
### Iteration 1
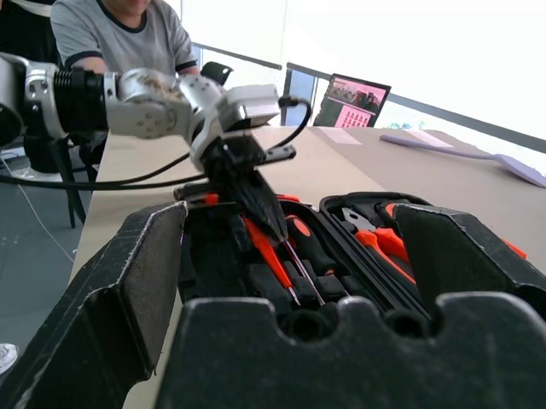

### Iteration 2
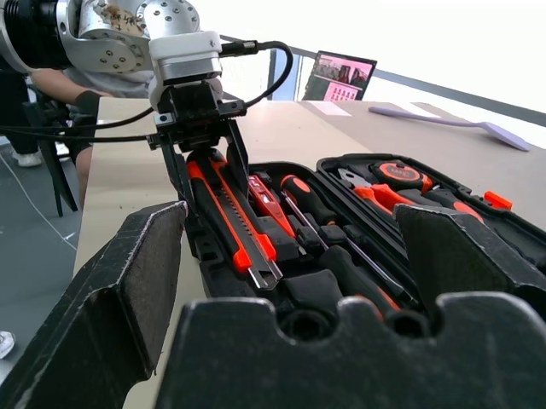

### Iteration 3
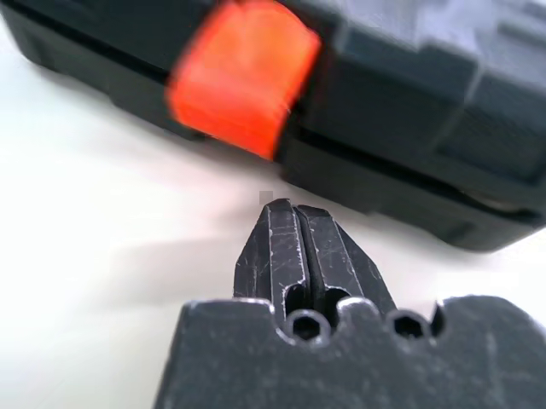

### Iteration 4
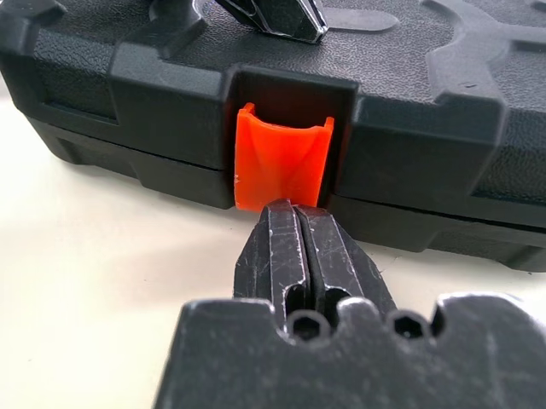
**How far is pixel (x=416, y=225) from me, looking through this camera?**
10.8 centimeters

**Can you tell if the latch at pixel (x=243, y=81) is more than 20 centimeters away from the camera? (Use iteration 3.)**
no

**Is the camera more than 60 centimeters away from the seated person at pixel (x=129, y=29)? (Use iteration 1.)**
yes

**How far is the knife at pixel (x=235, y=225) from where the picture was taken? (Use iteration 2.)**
23.0 centimeters

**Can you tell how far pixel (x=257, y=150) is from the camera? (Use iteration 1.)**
29.9 centimeters

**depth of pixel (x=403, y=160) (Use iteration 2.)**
41.4 centimeters

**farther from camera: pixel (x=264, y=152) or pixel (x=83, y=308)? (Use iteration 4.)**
pixel (x=83, y=308)

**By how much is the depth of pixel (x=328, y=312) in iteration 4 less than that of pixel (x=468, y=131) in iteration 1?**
80.0 centimeters

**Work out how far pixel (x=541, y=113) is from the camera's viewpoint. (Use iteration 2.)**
72.3 centimeters

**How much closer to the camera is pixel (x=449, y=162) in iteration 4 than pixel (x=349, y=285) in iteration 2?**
13.5 centimeters

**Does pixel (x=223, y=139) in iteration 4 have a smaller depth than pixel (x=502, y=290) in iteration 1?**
no

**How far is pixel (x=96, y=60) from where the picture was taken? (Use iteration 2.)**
28.4 centimeters

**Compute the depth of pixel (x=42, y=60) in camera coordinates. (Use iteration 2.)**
28.4 centimeters

